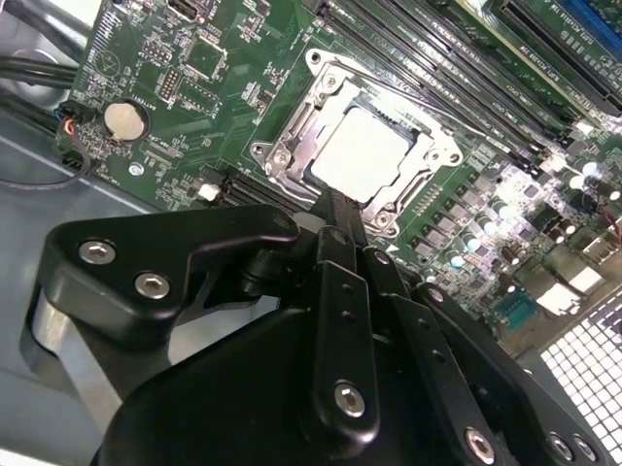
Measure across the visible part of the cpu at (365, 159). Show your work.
Physical size ≈ 4.3 cm
Edges: (331, 136), (394, 179)
Size in pixels = sqrt((394 - 331)^2 + (179 - 136)^2) = 76 px
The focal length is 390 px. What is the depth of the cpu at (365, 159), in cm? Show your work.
Distance from the camera = focal length * physical size / size in pixels = 390 * 4.3 / 76 = 22.1 cm
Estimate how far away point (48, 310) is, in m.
0.070
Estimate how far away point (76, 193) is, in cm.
20.3
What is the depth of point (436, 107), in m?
0.203
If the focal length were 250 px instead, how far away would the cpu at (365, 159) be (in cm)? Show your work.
Distance from the camera = focal length * physical size / size in pixels = 250 * 4.3 / 76 = 14.1 cm
